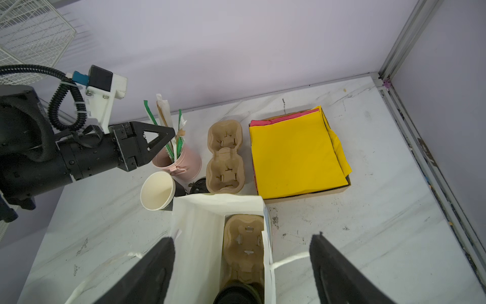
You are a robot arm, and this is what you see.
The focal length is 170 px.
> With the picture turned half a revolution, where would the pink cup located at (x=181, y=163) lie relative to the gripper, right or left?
right
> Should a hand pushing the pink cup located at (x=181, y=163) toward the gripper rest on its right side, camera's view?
no
